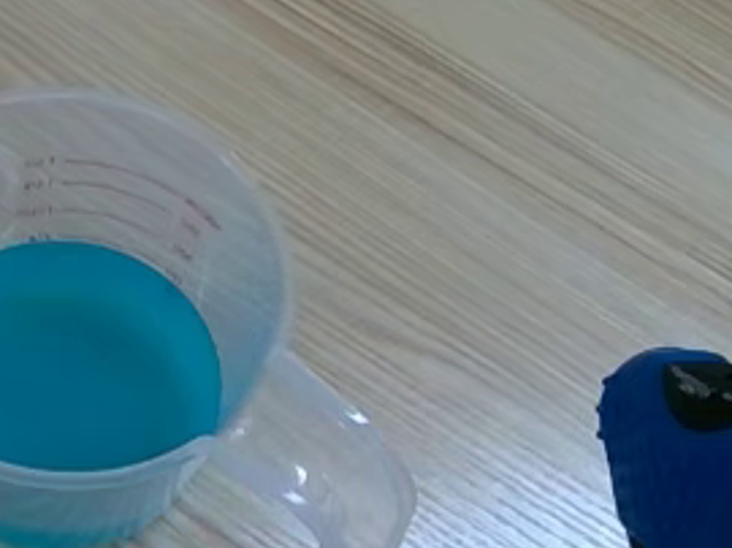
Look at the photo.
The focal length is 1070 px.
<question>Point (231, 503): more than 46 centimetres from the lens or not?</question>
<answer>no</answer>
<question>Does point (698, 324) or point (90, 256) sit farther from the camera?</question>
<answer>point (698, 324)</answer>
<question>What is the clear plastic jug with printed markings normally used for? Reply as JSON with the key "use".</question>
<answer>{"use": "measuring and pouring liquids"}</answer>
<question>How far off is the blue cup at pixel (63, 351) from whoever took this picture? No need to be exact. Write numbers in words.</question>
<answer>twenty-seven centimetres</answer>
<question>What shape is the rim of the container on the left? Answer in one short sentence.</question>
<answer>The rim is round.</answer>
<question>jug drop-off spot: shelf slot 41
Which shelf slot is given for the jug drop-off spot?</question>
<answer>Shelf slot 41</answer>
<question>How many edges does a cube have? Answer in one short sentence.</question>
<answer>A cube has twelve edges.</answer>
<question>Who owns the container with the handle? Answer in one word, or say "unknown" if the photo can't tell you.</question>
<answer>Unknown</answer>
